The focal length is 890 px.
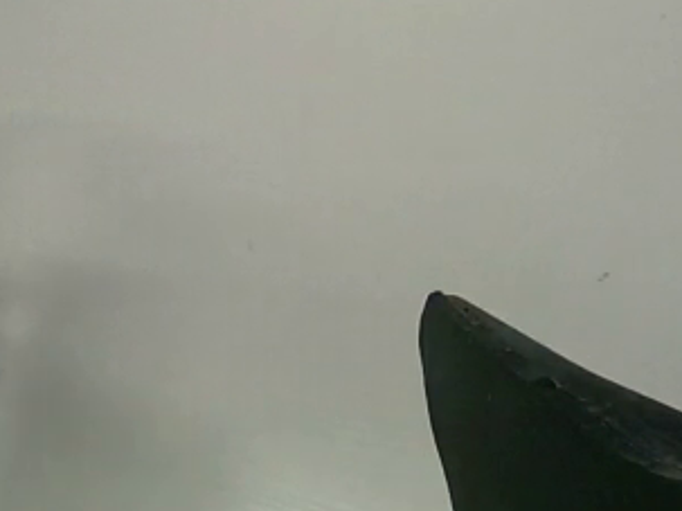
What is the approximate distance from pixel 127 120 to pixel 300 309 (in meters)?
0.194

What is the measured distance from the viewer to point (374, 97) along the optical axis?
52.0 centimetres

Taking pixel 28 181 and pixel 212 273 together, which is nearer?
pixel 212 273

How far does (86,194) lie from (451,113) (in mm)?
229

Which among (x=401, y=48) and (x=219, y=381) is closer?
(x=219, y=381)

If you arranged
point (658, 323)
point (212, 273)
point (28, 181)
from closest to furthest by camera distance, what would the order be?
point (658, 323) < point (212, 273) < point (28, 181)

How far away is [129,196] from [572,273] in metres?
0.261

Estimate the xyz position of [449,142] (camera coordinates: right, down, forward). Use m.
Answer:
(0.057, -0.061, 0.492)

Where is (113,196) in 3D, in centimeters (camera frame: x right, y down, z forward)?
(-14.2, -3.6, 54.2)

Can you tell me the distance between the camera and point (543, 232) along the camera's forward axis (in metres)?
0.451

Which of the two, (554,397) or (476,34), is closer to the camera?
(554,397)

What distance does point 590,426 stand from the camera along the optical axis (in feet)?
0.315

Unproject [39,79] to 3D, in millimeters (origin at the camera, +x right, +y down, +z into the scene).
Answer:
(-217, -127, 613)

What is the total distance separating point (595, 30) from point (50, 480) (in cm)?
37.8

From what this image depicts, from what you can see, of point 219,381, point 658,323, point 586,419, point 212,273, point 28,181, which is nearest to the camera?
point 586,419

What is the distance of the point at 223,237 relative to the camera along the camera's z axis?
504 mm

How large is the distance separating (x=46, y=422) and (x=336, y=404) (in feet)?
0.543

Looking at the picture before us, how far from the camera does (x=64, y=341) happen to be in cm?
50.1

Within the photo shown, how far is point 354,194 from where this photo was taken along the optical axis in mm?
493

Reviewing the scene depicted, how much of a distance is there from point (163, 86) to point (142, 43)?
0.049 metres

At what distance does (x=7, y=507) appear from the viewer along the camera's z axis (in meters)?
0.460

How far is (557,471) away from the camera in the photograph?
102 mm

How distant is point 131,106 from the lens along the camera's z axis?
0.575 meters
